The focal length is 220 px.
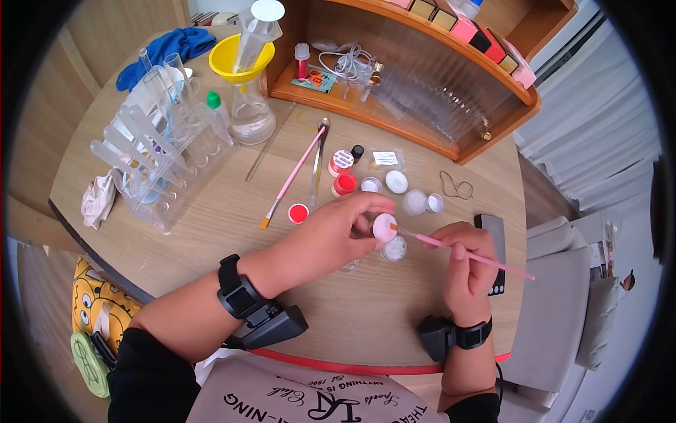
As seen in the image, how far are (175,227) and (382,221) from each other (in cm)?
26.6

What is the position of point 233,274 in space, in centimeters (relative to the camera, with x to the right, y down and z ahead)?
(-9.4, 5.8, 17.4)

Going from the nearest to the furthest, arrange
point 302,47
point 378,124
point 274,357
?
point 274,357
point 302,47
point 378,124

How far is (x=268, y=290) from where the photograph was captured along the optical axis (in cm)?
17.8

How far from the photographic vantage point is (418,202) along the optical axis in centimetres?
28.6

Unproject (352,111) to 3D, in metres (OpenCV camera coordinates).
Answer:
(0.023, -0.147, 0.299)

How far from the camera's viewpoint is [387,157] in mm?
310

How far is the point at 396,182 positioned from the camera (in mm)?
296

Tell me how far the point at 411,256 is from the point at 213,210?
26.8cm

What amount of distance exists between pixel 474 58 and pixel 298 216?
27.7cm

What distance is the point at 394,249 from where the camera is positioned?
263mm

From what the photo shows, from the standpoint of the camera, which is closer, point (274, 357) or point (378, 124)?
point (274, 357)

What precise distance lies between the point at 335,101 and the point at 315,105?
0.103ft

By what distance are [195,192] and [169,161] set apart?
3.05 inches

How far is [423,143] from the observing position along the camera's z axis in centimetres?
31.6

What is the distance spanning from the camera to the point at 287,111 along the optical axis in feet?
0.981

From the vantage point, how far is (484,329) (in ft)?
0.613

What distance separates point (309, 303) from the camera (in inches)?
9.40

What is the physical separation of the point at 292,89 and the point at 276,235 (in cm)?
22.7

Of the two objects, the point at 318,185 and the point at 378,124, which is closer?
the point at 318,185

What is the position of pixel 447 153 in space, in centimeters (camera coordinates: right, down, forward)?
(18.7, -9.6, 32.5)

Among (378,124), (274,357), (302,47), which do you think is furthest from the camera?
(378,124)
